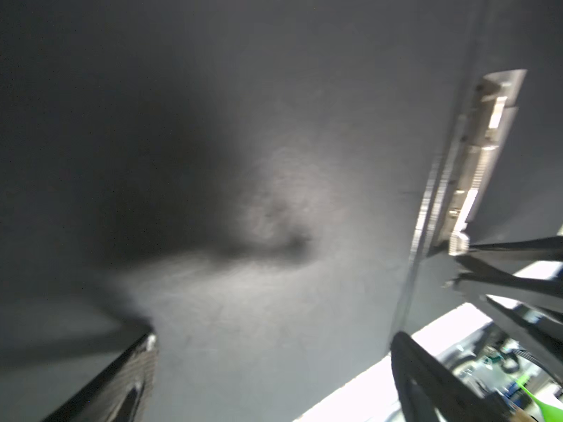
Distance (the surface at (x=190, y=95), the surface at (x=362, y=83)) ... 6 cm.
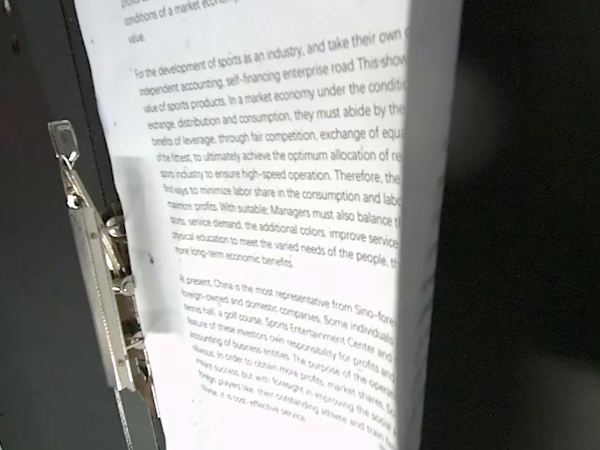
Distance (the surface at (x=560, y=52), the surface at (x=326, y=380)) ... 12 cm.
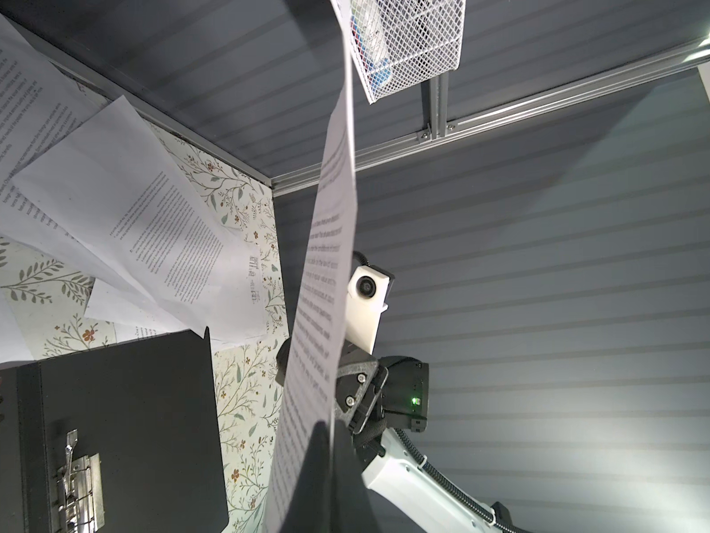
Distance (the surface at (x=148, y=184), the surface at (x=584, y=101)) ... 86 cm.
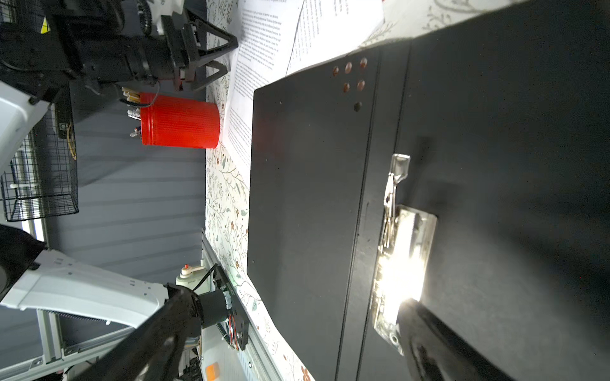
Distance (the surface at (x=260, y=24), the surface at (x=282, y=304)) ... 37 cm.
